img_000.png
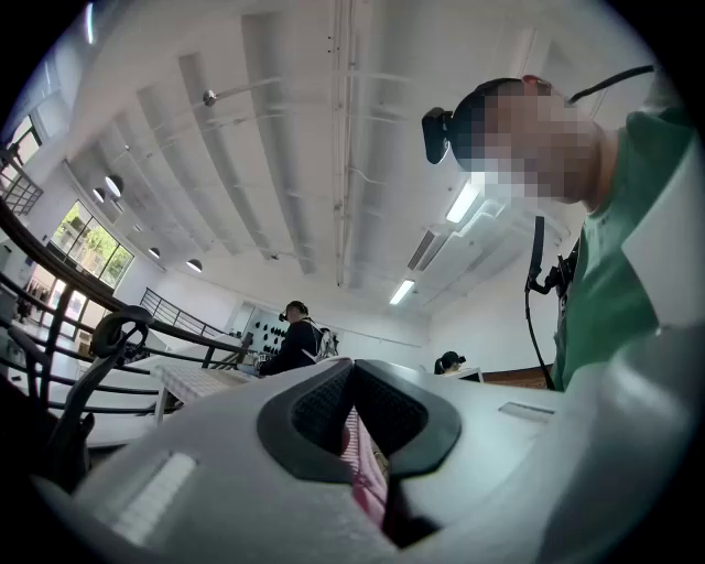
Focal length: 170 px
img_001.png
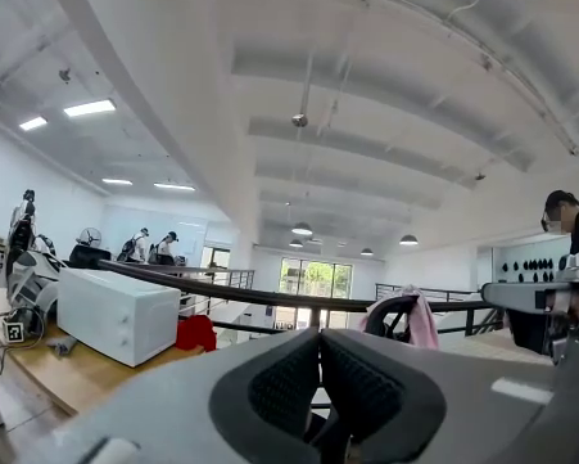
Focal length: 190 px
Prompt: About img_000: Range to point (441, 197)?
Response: 2.15 m

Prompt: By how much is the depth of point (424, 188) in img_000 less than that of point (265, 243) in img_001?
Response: 5.26 m

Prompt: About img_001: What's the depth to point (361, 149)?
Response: 3.71 m

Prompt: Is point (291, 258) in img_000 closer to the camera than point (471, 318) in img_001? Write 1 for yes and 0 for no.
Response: 0

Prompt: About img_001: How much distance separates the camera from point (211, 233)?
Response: 6.00 m

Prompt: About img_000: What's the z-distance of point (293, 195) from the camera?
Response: 2.95 m

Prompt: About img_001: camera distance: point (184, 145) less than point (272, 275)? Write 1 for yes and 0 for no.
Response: 1

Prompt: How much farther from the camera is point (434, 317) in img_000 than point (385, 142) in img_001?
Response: 1.35 m

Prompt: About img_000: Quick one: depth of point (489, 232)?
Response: 2.25 m

